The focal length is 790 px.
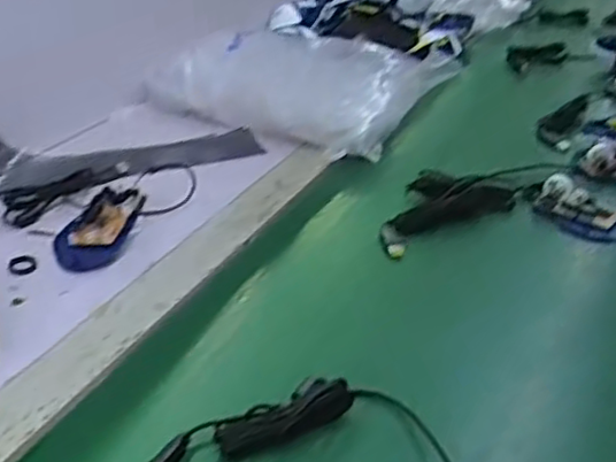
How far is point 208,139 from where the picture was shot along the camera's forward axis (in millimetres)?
973

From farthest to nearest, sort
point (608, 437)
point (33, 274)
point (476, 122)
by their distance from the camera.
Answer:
1. point (476, 122)
2. point (608, 437)
3. point (33, 274)

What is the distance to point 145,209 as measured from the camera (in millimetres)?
763

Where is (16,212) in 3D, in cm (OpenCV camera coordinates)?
(-28.2, -1.8, 75.4)

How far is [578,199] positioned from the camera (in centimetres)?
84.9

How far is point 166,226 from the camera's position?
0.762m

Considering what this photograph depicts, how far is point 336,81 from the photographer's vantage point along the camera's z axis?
105.5 centimetres

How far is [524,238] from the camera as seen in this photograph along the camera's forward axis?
0.911 m

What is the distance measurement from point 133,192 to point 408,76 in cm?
47.3

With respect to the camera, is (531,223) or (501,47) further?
(501,47)

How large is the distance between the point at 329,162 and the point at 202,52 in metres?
0.272

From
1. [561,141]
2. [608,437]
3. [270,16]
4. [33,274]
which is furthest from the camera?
[270,16]

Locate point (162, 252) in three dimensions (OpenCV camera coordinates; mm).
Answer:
(-134, 20, 726)

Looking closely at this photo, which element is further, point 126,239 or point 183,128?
point 183,128

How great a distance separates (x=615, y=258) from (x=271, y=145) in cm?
40.6

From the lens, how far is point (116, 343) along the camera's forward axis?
0.604 meters

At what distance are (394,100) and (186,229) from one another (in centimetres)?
38.3

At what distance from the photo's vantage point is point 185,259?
71.6 centimetres

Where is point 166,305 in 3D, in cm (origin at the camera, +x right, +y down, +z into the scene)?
(-11.8, 6.2, 65.6)

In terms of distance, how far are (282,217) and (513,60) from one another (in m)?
0.795

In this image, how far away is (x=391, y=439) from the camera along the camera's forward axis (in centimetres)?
52.9

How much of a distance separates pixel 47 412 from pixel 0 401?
1.35 inches

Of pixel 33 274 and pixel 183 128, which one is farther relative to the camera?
pixel 183 128
